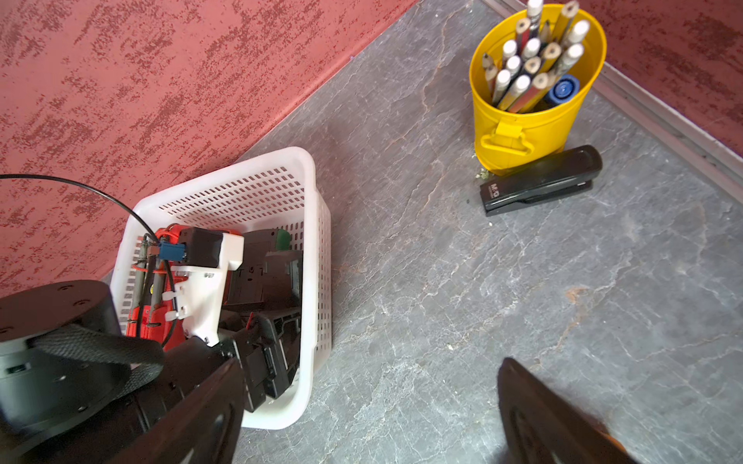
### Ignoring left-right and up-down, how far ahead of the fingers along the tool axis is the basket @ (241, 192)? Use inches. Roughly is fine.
11

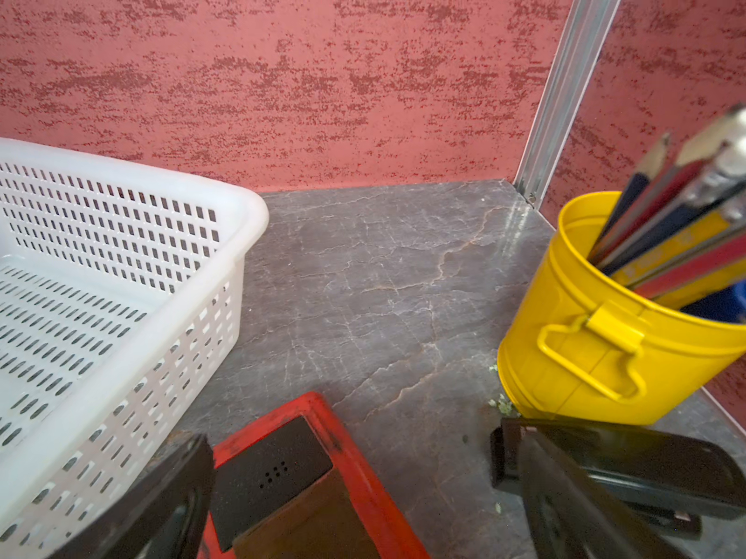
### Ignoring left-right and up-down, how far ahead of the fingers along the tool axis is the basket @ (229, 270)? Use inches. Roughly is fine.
3

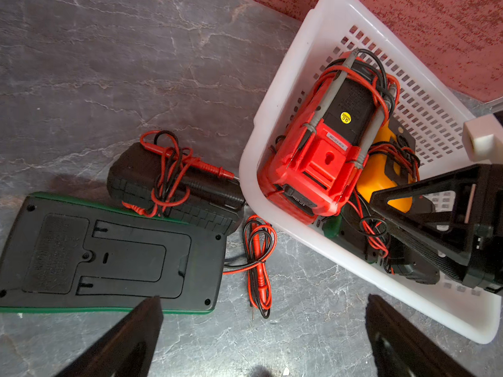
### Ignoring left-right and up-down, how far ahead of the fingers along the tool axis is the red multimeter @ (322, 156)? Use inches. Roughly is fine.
5

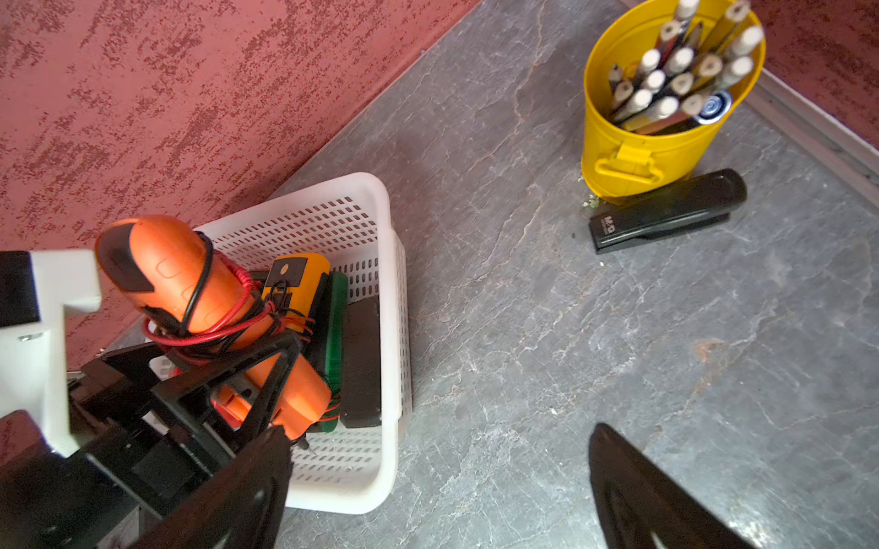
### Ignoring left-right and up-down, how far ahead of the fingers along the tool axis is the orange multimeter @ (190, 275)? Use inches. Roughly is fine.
3

